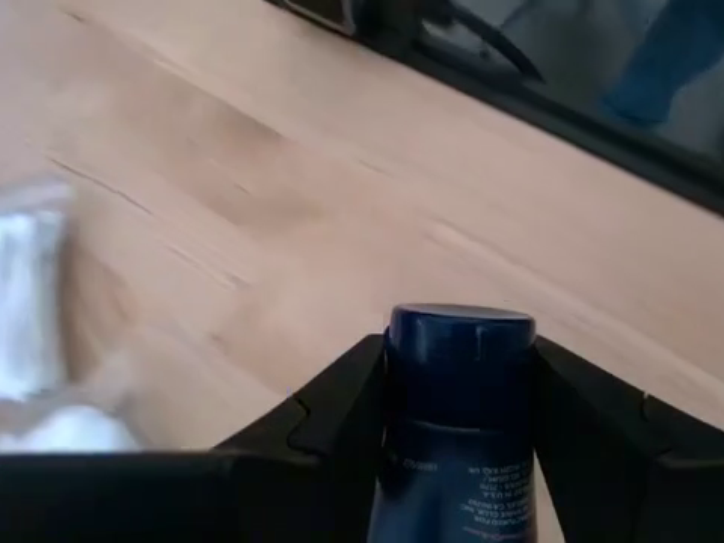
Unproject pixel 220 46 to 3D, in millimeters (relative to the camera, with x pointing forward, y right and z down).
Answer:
(250, -69, -112)

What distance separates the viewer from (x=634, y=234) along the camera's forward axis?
0.593ft

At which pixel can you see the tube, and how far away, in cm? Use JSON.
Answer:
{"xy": [456, 400], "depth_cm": 8.6}

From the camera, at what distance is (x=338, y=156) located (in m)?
0.22

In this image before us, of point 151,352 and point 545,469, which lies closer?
point 545,469

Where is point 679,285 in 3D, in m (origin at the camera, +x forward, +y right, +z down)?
(0.172, 0.120, 0.005)

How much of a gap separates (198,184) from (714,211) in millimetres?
218

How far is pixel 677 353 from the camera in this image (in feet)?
0.54

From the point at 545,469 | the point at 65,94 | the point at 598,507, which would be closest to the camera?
the point at 598,507

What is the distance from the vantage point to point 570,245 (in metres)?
0.18

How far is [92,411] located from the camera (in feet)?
0.61

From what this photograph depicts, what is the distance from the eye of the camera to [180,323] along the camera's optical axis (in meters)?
0.21

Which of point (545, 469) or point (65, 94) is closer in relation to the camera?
point (545, 469)

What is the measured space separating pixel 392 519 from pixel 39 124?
10.38 inches

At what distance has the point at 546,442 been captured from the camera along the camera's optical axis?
0.285ft

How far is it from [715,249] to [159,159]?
242mm

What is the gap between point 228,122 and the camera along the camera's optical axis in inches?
9.26

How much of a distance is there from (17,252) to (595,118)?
0.808ft
